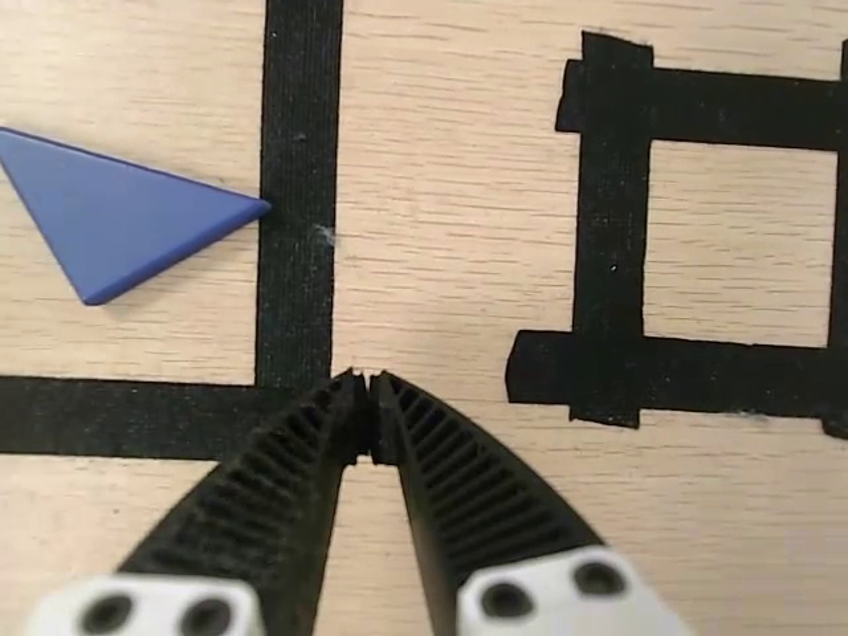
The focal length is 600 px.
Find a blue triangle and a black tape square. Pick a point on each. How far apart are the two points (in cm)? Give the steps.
Blue triangle: at (121, 217), depth ≈ 13.7 cm
Black tape square: at (300, 159), depth ≈ 14.8 cm
Gap in the image plane ≈ 4.1 cm
Depth gap = 14.8 − 13.7 = 1.1 cm
Straight-line distance = √(gap in the image plane² + depth gap²) = √(4.1² + 1.1²) = 4.2 cm
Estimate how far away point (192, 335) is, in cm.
14.7
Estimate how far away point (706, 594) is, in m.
0.16
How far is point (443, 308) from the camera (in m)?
0.15
